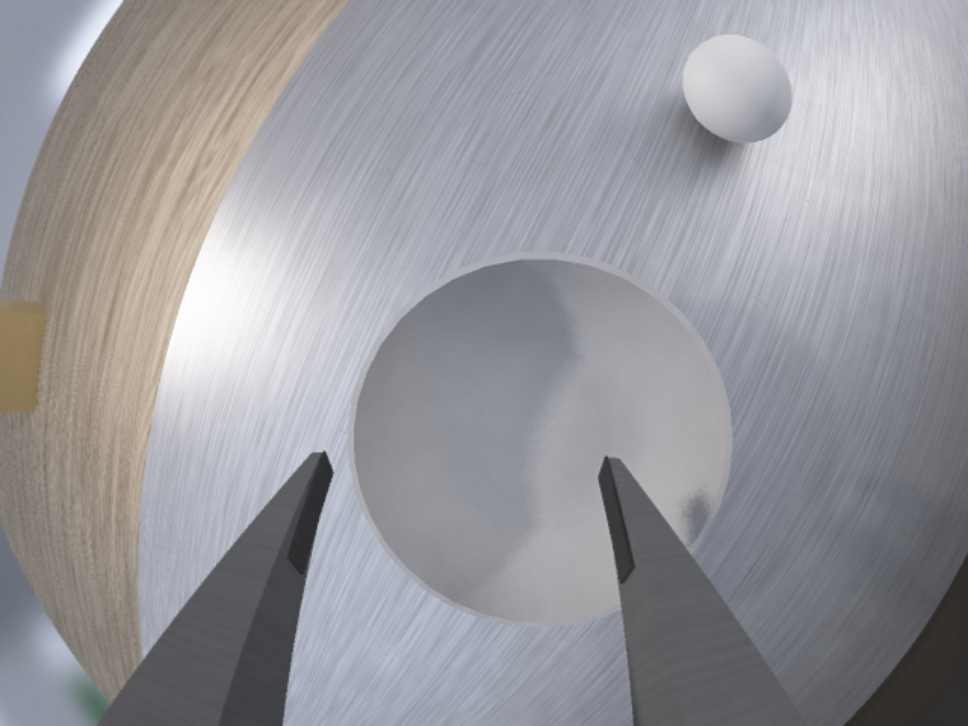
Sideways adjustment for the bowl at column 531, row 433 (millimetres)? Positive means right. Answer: 28
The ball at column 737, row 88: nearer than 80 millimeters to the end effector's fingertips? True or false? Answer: false
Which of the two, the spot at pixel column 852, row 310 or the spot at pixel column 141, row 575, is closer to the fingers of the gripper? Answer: spot at pixel column 852, row 310
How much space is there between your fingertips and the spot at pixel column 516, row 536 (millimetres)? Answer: 89
